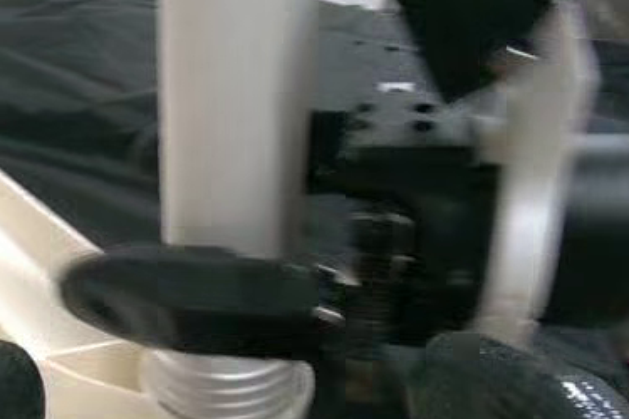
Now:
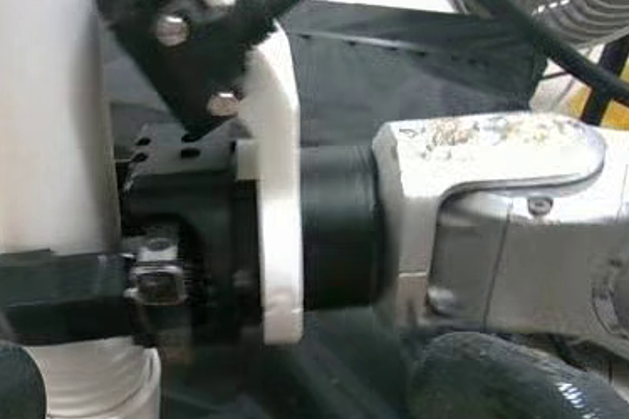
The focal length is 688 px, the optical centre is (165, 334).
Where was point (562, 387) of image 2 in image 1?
on the gripper
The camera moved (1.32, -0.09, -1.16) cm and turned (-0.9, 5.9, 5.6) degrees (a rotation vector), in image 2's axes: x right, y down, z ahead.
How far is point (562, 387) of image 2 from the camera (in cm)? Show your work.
Same point in image 1: it moves with the camera, so can't triangulate
Estimated depth ≈ 7.3 cm
